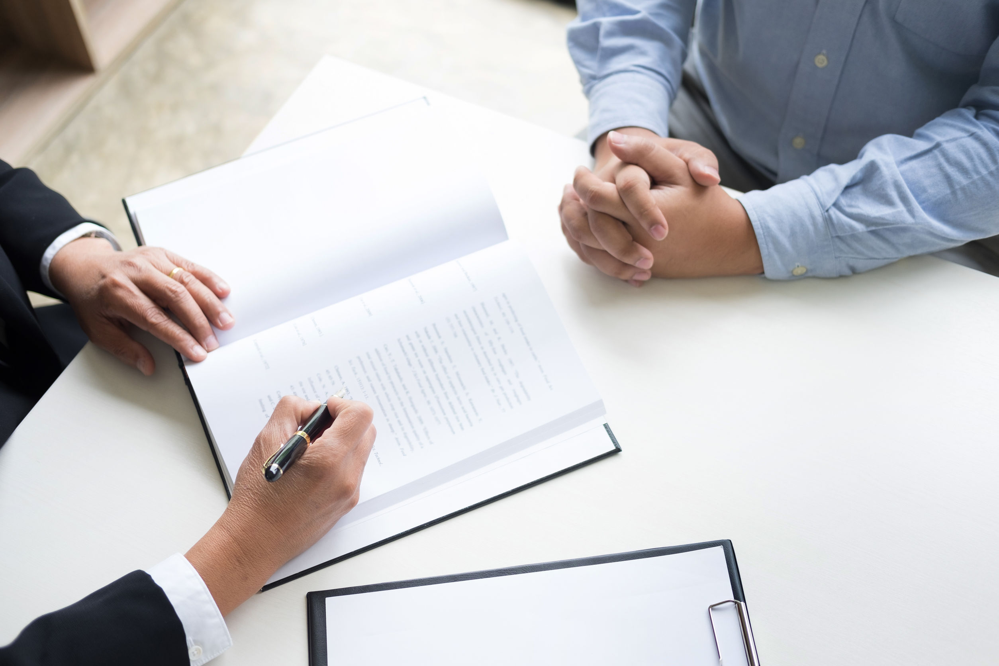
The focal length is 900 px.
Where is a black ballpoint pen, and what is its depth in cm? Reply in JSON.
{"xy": [299, 441], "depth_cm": 66.7}
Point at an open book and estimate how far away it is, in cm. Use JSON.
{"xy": [380, 320], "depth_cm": 76.0}
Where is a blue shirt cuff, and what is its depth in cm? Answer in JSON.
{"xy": [792, 232], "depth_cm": 79.3}
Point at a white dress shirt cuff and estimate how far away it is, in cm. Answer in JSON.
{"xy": [70, 239], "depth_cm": 82.1}
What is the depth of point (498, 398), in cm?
73.1
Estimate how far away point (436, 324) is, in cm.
75.8
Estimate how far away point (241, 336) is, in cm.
76.1
